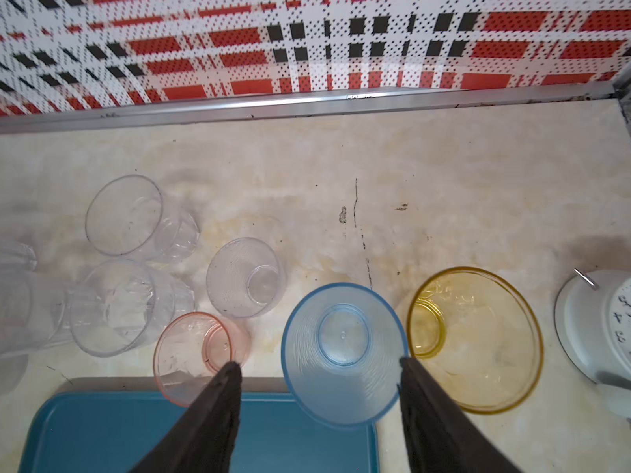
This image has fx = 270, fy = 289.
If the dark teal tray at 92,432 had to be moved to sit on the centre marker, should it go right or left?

right

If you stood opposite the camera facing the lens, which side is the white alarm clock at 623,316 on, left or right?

left

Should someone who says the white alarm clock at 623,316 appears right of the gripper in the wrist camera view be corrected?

no

